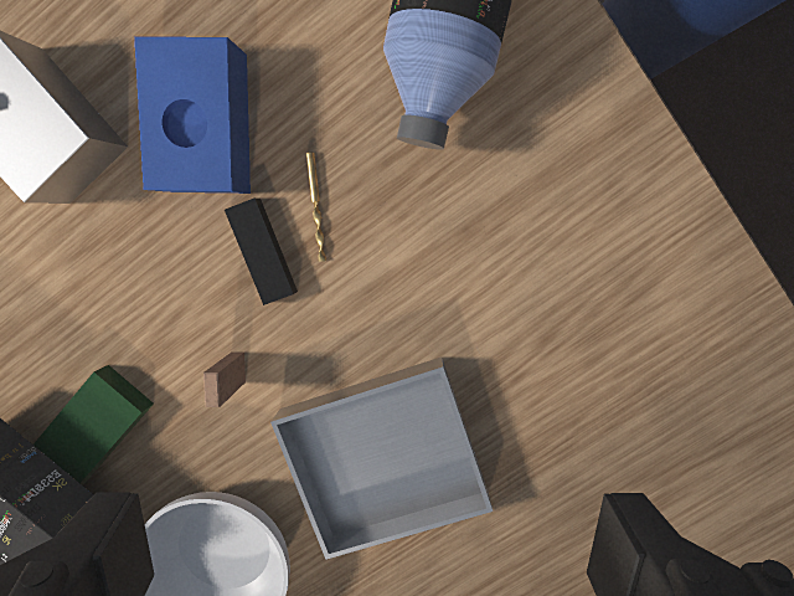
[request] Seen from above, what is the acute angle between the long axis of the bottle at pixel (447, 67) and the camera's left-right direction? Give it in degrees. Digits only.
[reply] 77
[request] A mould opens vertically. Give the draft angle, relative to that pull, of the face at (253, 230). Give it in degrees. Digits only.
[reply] 90
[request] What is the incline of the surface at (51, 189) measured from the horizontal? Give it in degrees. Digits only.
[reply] 90
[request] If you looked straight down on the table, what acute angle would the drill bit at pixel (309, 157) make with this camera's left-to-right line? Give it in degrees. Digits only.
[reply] 85
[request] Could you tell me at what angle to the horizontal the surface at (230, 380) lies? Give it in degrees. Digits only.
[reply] 90
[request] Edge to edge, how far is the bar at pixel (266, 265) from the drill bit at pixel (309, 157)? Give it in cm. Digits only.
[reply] 2
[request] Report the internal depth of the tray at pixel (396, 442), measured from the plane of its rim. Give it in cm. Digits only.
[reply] 2
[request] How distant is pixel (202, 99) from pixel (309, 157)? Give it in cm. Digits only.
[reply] 7
